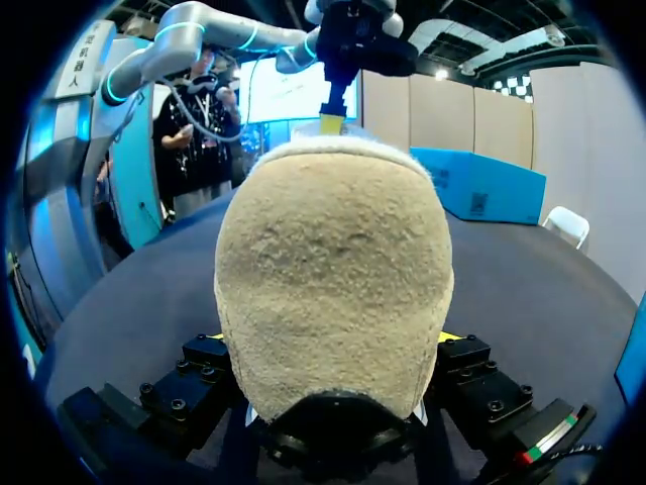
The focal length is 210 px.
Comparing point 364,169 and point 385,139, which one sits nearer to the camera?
point 364,169

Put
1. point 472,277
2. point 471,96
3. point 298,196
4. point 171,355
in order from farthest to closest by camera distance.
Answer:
1. point 471,96
2. point 472,277
3. point 171,355
4. point 298,196

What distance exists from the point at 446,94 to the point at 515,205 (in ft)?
7.48

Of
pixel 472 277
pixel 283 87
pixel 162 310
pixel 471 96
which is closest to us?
pixel 162 310

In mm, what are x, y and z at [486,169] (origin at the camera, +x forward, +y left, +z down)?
(330, -300, -160)

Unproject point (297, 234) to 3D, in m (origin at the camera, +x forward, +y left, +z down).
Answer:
(0.052, 0.010, -0.003)

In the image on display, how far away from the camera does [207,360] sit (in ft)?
0.21

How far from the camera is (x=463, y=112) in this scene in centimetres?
176.0

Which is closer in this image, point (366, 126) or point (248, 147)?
point (366, 126)

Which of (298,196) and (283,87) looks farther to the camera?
(283,87)

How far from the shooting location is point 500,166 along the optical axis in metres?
0.33

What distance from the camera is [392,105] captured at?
1.76 meters

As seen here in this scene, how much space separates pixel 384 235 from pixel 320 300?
0.074ft

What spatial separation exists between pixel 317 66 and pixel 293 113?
0.52 meters

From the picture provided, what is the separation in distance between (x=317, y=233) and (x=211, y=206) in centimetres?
56.9

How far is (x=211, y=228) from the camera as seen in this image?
34.4 centimetres

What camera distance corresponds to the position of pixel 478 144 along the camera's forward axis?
187.9cm

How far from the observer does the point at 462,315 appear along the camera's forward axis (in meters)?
0.15

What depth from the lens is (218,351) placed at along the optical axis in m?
0.07

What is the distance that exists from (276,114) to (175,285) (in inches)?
72.62

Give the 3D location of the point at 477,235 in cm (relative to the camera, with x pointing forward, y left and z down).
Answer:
(31.2, -24.4, -2.2)

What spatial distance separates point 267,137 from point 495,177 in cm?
219.3

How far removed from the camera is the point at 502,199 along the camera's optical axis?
359 mm
